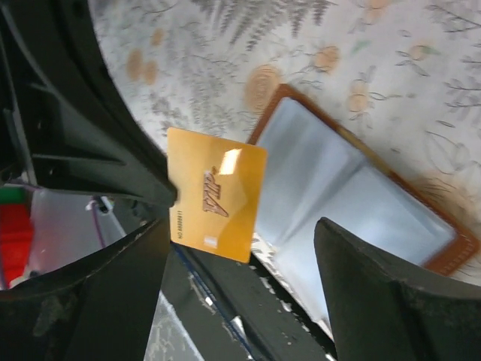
- fingertips → the gold credit card at [217, 194]: 3.9cm
- approach-axis distance from fingertips to the card holder at [349, 180]: 4.7cm
